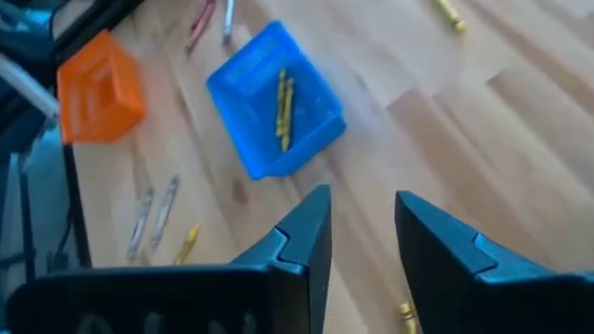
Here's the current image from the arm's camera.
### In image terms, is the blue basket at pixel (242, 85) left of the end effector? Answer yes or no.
Yes

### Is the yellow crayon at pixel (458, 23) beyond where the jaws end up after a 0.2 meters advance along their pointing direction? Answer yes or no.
Yes

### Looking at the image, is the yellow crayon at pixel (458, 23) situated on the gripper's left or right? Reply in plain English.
Measured against the claw, the yellow crayon at pixel (458, 23) lies right.

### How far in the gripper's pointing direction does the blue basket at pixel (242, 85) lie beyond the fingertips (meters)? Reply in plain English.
Looking down the gripper's axis, the fingertips are behind the blue basket at pixel (242, 85) by 0.331 meters.

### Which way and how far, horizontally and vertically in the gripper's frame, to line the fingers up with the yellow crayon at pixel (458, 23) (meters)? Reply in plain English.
In the gripper frame, pointing the fingers straight at the yellow crayon at pixel (458, 23) calls for a shift of 0.116 meters right and 0.048 meters up.

